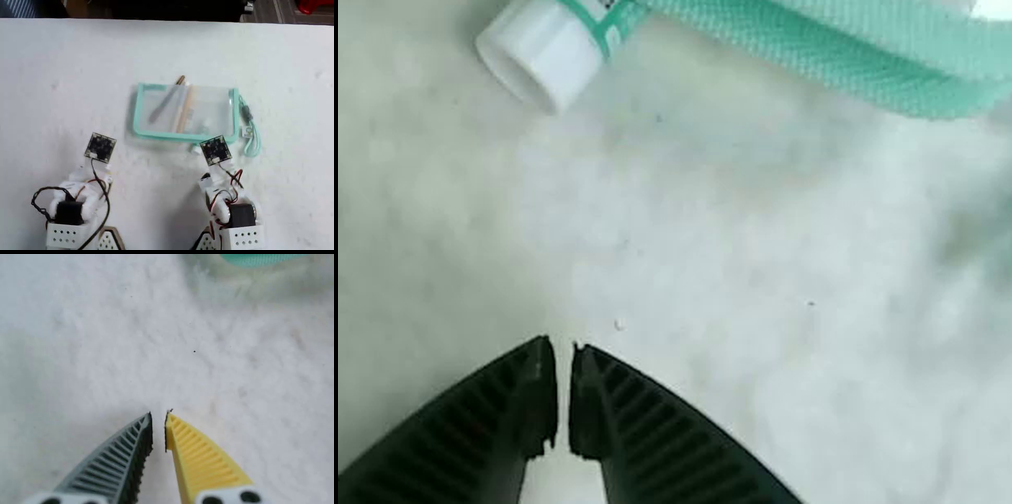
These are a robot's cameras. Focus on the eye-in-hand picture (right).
> From where this photo was taken, how far away is the surface at (757, 309)?
15.2 centimetres.
> Report the depth value at the surface at (446, 307).
14.1 centimetres.
> Which sits further from the lens, the surface at (887, 263) or the surface at (893, 99)?
The surface at (887, 263).
> I want to know how far the surface at (828, 304) is from the camera.
15.5 centimetres.
> How far does the surface at (474, 58) lie from the point of view of this shot?
14.6 centimetres.
